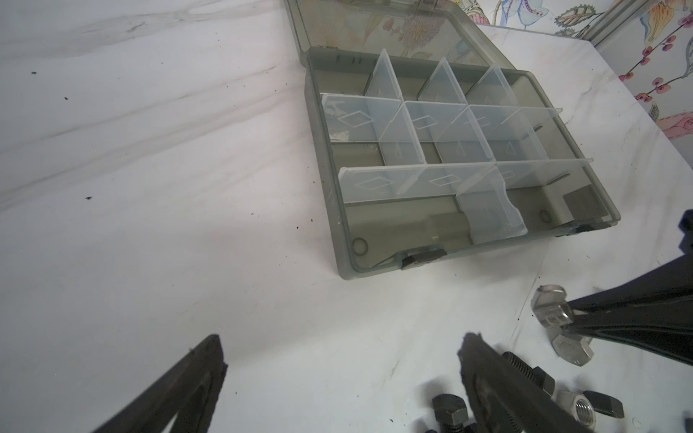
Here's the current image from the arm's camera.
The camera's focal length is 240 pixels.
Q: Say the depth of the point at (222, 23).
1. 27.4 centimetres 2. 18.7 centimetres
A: 1. 27.4 centimetres
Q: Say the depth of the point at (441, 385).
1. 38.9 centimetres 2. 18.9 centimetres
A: 2. 18.9 centimetres
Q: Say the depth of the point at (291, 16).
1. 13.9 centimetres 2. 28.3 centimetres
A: 2. 28.3 centimetres
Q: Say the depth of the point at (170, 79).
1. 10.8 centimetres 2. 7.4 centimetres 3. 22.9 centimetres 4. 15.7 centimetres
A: 3. 22.9 centimetres
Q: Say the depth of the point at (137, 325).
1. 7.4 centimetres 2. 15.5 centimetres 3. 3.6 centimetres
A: 2. 15.5 centimetres
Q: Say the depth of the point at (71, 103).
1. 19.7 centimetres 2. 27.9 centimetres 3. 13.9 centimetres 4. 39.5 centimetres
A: 1. 19.7 centimetres
